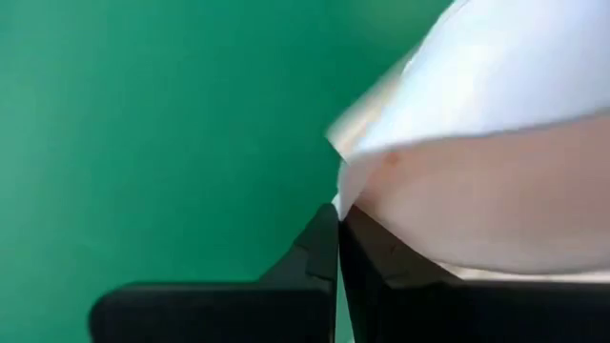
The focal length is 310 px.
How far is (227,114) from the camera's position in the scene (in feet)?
0.47

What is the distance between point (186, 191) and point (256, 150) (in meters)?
0.04

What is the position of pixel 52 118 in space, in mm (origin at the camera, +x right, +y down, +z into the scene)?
(-113, -23, 138)

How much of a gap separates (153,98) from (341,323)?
0.14m

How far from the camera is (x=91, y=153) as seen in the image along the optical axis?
138 millimetres

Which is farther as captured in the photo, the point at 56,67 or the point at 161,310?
the point at 56,67

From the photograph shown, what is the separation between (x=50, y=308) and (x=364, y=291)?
141 mm

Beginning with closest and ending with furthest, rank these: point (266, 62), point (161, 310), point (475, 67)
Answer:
point (161, 310) < point (475, 67) < point (266, 62)

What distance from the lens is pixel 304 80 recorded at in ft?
0.49

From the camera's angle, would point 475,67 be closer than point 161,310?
No

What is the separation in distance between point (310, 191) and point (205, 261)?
0.06 meters

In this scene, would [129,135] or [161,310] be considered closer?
[161,310]

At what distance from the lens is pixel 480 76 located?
0.392 ft

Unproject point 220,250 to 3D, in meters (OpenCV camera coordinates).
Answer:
(-0.038, 0.036, 0.140)

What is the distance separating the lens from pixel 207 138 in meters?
0.14

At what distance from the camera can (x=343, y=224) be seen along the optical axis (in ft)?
0.29

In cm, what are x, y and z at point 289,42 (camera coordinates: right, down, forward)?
(-0.7, -6.1, 14.9)

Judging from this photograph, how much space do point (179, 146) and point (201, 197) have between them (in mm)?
26

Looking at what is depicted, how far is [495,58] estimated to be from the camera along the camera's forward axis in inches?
4.70

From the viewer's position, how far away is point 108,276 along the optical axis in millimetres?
135

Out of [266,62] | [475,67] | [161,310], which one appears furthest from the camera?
[266,62]

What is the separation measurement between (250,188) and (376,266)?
0.291 feet

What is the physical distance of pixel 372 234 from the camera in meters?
0.08
